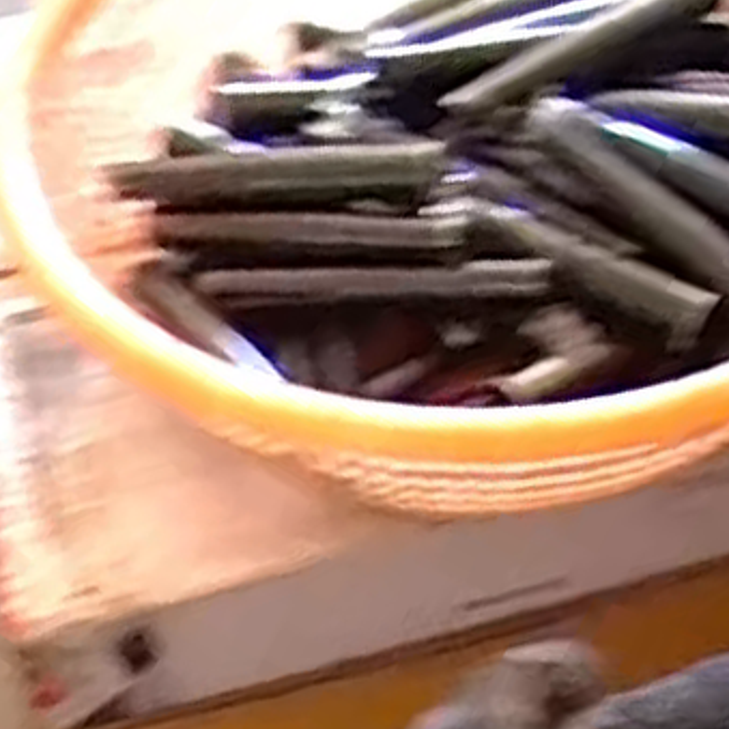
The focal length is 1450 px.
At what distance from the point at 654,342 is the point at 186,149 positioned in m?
0.223

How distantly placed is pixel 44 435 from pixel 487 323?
8.26 inches

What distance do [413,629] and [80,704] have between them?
155 millimetres

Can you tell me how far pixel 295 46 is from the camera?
2.509 ft

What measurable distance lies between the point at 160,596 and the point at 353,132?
0.754 feet

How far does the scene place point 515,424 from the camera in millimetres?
483

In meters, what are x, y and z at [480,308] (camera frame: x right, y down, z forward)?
(0.048, -0.023, 0.627)

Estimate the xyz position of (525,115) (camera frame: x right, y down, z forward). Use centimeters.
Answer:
(6.8, -10.5, 64.6)

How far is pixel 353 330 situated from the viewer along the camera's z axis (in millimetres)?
645

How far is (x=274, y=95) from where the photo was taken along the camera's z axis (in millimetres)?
678

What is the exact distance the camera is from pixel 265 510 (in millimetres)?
627

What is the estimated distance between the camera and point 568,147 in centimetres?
64.2

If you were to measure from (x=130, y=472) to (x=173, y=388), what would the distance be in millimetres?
143

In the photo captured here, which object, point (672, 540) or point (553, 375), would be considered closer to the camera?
point (553, 375)

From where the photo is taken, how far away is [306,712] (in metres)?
0.672

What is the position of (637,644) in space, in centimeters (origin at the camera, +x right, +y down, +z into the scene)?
(12.9, 13.2, 68.8)

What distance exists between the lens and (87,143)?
67.9 centimetres

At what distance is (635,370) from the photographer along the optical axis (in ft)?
2.026

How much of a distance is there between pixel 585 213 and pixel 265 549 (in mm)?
195
